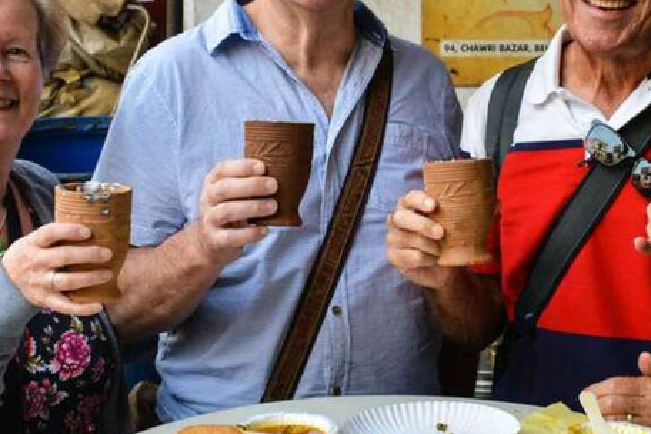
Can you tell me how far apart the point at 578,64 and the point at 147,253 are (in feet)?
4.03

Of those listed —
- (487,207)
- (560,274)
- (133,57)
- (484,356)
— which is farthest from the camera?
(133,57)

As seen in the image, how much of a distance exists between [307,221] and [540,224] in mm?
592

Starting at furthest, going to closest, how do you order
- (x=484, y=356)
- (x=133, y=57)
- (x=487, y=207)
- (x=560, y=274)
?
(x=133, y=57) → (x=484, y=356) → (x=560, y=274) → (x=487, y=207)

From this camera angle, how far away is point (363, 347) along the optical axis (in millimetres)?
2877

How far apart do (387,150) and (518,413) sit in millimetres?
810

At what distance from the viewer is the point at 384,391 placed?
9.58ft

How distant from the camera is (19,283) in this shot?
2.19 metres

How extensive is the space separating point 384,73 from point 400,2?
250 centimetres

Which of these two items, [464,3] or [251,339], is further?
[464,3]

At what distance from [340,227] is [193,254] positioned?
420 millimetres

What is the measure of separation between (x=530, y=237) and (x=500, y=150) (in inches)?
9.9

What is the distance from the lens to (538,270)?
285 centimetres

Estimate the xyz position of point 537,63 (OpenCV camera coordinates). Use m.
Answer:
(0.58, -0.42, 3.04)

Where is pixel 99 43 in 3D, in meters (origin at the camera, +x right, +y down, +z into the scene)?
(-1.46, -1.12, 7.12)

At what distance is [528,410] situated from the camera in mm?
2536

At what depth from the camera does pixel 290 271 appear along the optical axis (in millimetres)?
2832

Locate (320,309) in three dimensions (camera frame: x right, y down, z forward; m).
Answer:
(-0.01, 0.23, 2.83)

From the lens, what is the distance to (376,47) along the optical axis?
3.10 m

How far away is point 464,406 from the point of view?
8.08ft

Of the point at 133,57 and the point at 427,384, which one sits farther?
the point at 133,57

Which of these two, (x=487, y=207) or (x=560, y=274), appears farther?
(x=560, y=274)

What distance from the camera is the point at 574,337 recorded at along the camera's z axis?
283cm
